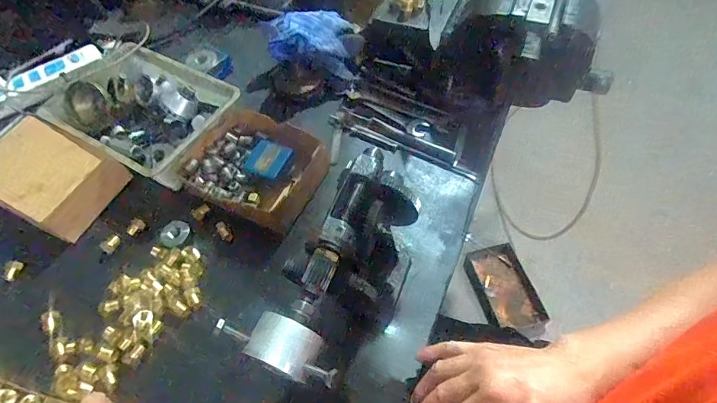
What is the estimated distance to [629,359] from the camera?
327 millimetres

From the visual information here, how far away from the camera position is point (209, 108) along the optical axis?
24.37 inches

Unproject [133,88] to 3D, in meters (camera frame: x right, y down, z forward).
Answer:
(-0.339, -0.170, 0.613)

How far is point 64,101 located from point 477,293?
949 mm

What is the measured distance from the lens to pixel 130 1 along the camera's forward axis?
0.830 meters

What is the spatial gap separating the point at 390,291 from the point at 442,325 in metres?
0.175

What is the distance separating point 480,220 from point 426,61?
64.4 centimetres

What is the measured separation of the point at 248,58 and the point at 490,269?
0.811 metres

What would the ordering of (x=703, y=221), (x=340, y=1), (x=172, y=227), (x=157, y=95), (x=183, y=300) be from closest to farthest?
(x=183, y=300), (x=172, y=227), (x=157, y=95), (x=340, y=1), (x=703, y=221)

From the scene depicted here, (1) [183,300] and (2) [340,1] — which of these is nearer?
(1) [183,300]

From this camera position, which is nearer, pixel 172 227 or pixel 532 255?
pixel 172 227

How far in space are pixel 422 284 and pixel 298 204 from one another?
0.609 ft

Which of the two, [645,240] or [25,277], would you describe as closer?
[25,277]

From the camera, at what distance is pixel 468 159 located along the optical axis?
561mm

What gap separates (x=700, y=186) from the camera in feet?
3.093

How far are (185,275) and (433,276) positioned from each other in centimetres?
29.2

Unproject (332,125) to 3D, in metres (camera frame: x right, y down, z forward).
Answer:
(-0.040, -0.116, 0.617)

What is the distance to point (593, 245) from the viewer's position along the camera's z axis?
1.036 m

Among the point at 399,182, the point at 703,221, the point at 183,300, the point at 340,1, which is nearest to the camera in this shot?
the point at 399,182

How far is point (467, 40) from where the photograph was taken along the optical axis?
0.544m

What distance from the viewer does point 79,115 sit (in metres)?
0.614

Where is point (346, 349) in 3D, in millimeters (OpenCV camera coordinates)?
(-13, 157, 429)

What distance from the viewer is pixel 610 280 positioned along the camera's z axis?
1.024 m
